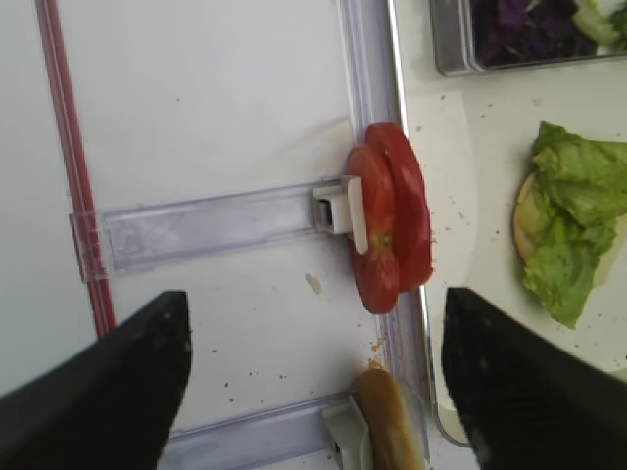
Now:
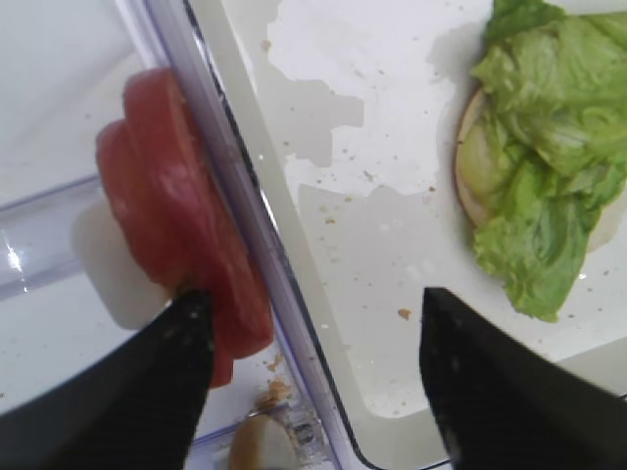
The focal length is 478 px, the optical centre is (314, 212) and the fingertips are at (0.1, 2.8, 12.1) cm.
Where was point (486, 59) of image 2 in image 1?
[541, 153]
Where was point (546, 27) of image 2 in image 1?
[574, 141]
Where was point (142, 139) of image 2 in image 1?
[392, 151]
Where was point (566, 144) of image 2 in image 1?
[584, 205]
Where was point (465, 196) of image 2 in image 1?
[520, 237]
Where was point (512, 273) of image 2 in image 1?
[548, 290]
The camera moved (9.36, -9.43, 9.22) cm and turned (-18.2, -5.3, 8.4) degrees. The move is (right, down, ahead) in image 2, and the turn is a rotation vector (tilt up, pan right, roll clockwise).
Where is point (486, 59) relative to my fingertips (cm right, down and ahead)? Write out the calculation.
In image 1: (541, 153)
Lens distortion: small
Corrected for the turn = (541, 153) rotated by (18.2, 5.3, -8.4) degrees = (603, -65)
Parallax in y = -65 - 59 = -124 px
Pixels from centre = -65 - 212 = -277 px
Depth = (focal length × move down - pixels from centre × move ahead) / parallax = (478 × (-9.43) - (-277) × 9.22) / (-124) = (-4507.54 - (-2553.94)) / (-124) = -1953.6 / (-124) = 15.8 cm
Right of the camera = (x - centre x) × depth / focal length = (486 - 314) × 15.8 / 478 = 5.7 cm
Down from the camera = (y - centre y) × depth / focal length = (59 - 212) × 15.8 / 478 = -5.1 cm
From the fingertips = (right, down, depth) - fingertips = (5.7, -5.1, 15.8) - (0.1, 2.8, 12.1) = (5.6, -7.9, 3.7) cm
Between the fingers? no
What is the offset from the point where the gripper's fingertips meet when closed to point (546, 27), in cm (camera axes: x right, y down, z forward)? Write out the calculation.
In image 1: (574, 141)
Lens distortion: small
Corrected for the turn = (574, 141) rotated by (18.2, 5.3, -8.4) degrees = (644, -88)
Parallax in y = -88 - 27 = -115 px
Pixels from centre = -88 - 212 = -300 px
Depth = (focal length × move down - pixels from centre × move ahead) / parallax = (478 × (-9.43) - (-300) × 9.22) / (-115) = (-4507.54 - (-2766)) / (-115) = -1741.54 / (-115) = 15.1 cm
Right of the camera ≈ 7.2 cm
Down from the camera ≈ -5.7 cm
From the fingertips = (right, down, depth) - fingertips = (7.2, -5.7, 15.1) - (0.1, 2.8, 12.1) = (7.1, -8.5, 3.0) cm
Between the fingers? no
